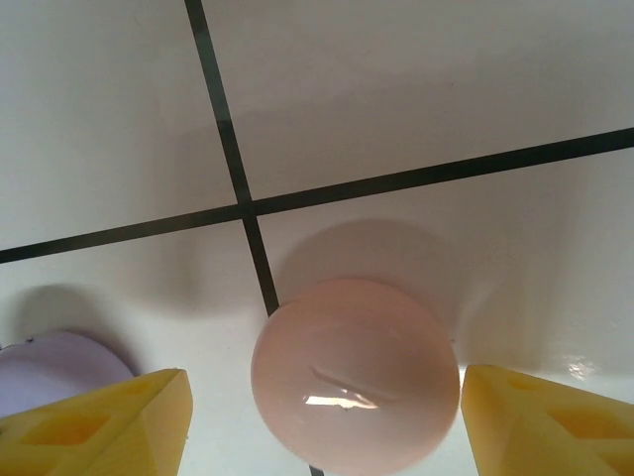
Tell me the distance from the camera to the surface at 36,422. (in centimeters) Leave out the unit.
6.7

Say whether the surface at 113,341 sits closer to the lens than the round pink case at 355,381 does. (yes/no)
No.

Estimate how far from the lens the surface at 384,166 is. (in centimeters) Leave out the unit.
9.0

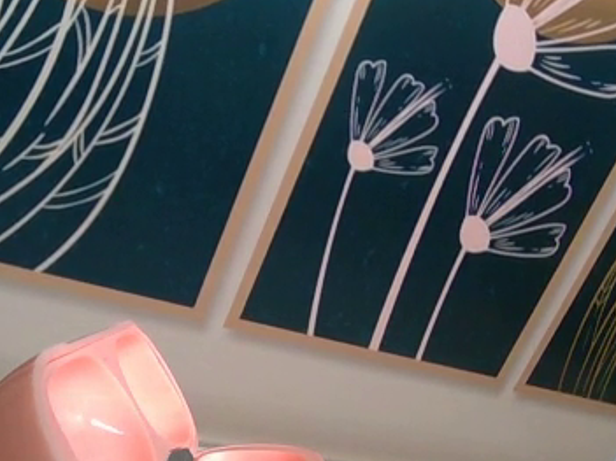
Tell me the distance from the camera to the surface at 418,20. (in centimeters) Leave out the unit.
56.9

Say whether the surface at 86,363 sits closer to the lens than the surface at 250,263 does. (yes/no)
Yes.

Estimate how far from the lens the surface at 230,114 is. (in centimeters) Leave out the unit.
53.5

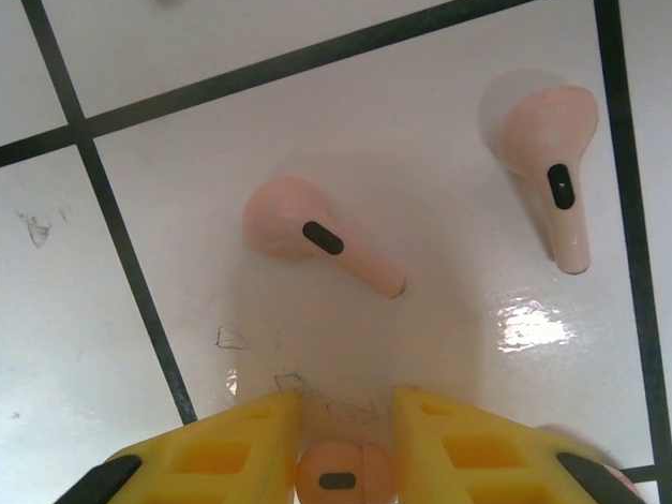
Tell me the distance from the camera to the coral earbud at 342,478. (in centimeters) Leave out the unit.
8.9

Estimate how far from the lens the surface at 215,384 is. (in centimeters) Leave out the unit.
9.5

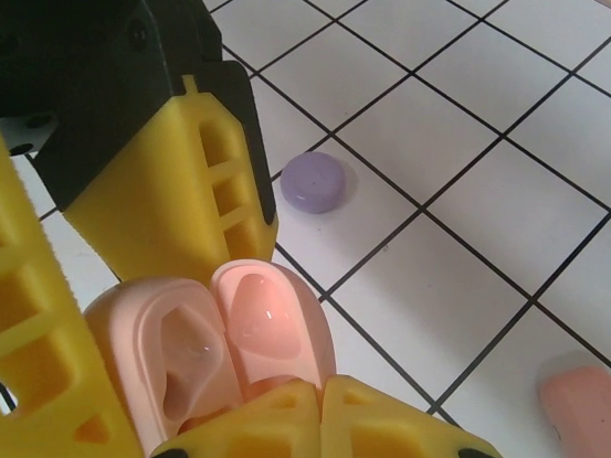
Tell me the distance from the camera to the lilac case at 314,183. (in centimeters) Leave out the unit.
32.3

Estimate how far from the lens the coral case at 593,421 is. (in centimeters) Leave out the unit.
23.8

